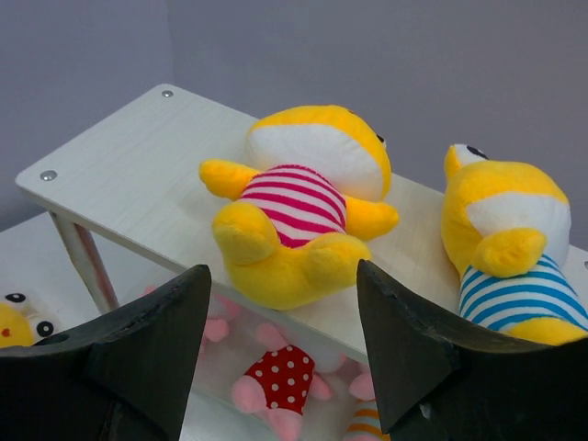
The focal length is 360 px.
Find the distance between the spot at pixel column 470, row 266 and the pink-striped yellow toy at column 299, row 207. approx. 12.7 centimetres
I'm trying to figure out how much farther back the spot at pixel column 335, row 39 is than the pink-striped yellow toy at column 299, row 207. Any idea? approx. 26.3 centimetres
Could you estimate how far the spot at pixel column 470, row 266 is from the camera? approx. 24.8 centimetres
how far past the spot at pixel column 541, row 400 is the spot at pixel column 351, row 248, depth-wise approx. 15.2 centimetres
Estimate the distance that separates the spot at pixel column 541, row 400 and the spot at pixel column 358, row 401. approx. 46.1 centimetres
